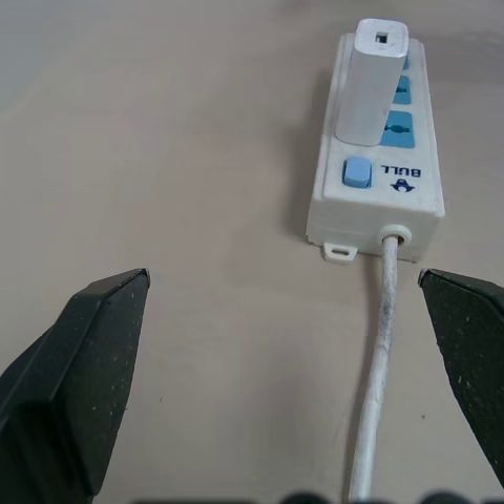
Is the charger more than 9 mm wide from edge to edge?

Yes

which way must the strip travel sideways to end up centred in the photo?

Left

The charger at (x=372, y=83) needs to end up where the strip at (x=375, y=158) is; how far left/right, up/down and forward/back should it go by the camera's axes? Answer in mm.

Right by 6 mm, down by 26 mm and forward by 16 mm

